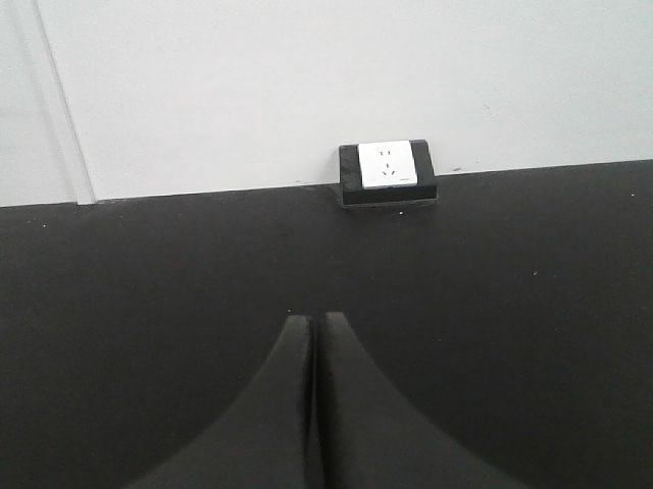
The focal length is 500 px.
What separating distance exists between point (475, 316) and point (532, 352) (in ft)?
0.223

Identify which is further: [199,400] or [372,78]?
[372,78]

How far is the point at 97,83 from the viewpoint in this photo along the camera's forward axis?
0.765 metres

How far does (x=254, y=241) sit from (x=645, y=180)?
610mm

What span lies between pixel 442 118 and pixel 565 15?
223 mm

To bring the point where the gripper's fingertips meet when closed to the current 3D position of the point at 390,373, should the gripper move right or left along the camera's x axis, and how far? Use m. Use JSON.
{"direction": "right", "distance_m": 0.070}

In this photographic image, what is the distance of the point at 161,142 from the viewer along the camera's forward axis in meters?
0.815

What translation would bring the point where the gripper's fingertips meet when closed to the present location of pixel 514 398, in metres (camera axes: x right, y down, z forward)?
(0.171, 0.121, 0.311)

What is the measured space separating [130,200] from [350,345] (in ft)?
2.668

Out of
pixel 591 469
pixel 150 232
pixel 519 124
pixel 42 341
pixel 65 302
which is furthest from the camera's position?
pixel 519 124

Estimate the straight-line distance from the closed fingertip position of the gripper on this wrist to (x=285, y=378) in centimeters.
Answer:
3.5

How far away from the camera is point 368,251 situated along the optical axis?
0.656 meters

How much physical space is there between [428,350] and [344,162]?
0.387 metres

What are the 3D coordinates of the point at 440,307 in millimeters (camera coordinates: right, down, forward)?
(136, 92, 545)

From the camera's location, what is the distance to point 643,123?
32.57 inches

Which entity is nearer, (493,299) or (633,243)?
(493,299)

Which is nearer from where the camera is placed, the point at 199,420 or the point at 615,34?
the point at 199,420

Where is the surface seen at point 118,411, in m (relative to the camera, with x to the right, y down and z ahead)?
(-0.172, 0.167, 0.447)

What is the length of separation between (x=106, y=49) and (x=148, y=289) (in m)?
0.376

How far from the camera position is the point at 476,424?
41.2 centimetres

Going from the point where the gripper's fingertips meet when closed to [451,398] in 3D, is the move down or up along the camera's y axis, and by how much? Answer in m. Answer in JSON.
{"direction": "down", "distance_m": 0.123}

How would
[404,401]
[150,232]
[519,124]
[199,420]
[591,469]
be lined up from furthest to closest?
[519,124] → [150,232] → [199,420] → [591,469] → [404,401]

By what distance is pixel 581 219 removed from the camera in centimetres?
69.4

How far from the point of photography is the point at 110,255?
69.0 cm

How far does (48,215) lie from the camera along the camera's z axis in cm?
81.1

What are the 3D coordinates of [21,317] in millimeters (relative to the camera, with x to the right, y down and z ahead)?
(-333, 109, 577)

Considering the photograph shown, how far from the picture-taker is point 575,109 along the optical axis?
2.665 feet
